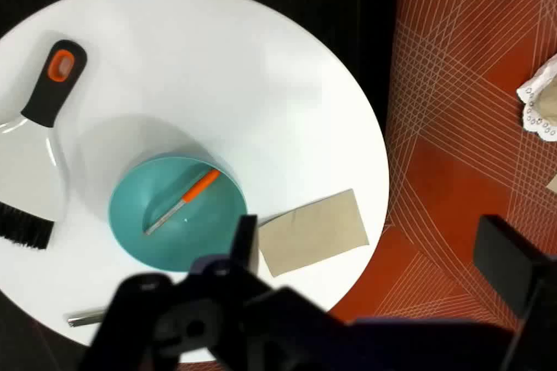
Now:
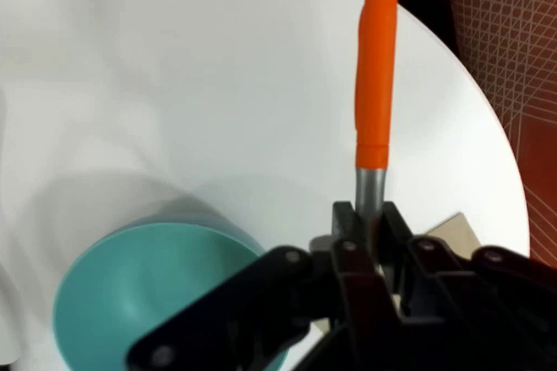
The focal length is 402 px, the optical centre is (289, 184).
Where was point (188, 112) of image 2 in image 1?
[210, 95]
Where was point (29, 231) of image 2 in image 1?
[91, 142]
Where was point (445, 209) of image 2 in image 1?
[344, 185]
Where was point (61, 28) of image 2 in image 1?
[148, 29]
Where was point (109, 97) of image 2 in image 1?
[165, 75]
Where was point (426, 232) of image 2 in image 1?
[329, 196]
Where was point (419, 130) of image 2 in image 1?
[338, 137]
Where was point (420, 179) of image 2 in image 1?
[333, 165]
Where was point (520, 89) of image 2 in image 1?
[421, 117]
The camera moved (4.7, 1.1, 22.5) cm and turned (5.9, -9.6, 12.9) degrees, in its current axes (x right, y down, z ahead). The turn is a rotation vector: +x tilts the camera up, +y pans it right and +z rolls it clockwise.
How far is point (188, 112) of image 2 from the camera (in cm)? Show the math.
Match in image 1: (210, 95)
Lens distortion: small
Corrected for the turn = (210, 95) rotated by (-5.9, 9.6, -12.9) degrees = (266, 150)
Disparity in x = 266 - 188 = 78 px
Pixels from centre = 266 - 289 = -23 px
Depth = (focal length * move right - pixels from centre * move ahead) / disparity = (402 * 4.7 - (-23) * 22.5) / 78 = (1889.4 - (-517.5)) / 78 = 2406.9 / 78 = 30.9 cm
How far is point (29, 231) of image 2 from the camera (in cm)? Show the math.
Match in image 1: (91, 142)
Lens distortion: small
Corrected for the turn = (91, 142) rotated by (-5.9, 9.6, -12.9) degrees = (169, 220)
Disparity in x = 169 - 29 = 140 px
Pixels from centre = 169 - 289 = -120 px
Depth = (focal length * move right - pixels from centre * move ahead) / disparity = (402 * 4.7 - (-120) * 22.5) / 140 = (1889.4 - (-2700)) / 140 = 4589.4 / 140 = 32.8 cm
